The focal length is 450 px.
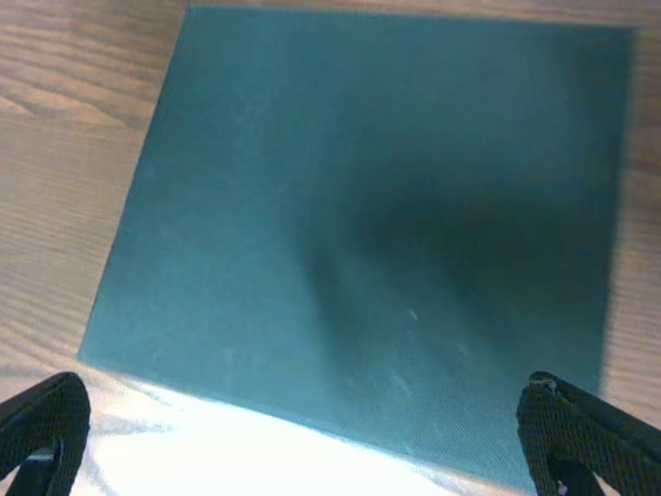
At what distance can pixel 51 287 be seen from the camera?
30.4 centimetres

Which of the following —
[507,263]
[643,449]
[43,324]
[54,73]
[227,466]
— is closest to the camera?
[643,449]

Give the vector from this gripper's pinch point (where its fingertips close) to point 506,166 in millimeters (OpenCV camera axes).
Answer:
(106, -81, 166)

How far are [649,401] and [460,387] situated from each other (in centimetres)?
9.7

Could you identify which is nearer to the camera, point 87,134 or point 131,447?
point 131,447

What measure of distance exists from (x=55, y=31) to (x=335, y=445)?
0.363m

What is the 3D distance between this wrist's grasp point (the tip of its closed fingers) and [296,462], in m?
0.194

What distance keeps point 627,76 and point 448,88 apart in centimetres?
9.6

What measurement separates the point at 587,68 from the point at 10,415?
0.305m

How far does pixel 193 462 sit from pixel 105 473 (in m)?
0.064

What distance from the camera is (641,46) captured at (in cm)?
26.0

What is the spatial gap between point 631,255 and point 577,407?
0.686 feet

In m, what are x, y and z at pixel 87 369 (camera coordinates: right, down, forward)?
(-0.166, 0.083, 0.293)

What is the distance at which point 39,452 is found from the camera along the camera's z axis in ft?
0.257

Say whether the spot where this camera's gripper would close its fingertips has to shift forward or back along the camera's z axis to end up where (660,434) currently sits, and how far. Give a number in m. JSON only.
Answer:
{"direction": "back", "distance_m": 0.027}

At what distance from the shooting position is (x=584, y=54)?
0.863 feet

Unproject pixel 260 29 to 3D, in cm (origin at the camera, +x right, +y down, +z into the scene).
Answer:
(-4.3, -13.4, 26.9)

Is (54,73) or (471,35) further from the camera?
(54,73)

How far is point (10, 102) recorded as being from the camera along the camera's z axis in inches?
12.94

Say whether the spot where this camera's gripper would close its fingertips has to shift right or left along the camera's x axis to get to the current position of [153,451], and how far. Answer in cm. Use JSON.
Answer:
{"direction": "left", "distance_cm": 10.7}

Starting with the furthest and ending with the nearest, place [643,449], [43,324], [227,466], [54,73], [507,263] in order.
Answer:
[54,73] > [43,324] > [227,466] > [507,263] > [643,449]

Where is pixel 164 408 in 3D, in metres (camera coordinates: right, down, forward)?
(-0.107, 0.104, 0.281)

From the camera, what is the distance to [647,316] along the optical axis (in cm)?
24.4

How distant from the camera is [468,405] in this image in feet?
0.763

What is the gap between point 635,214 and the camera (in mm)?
251

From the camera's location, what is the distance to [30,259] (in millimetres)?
310

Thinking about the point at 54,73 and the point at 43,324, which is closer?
the point at 43,324
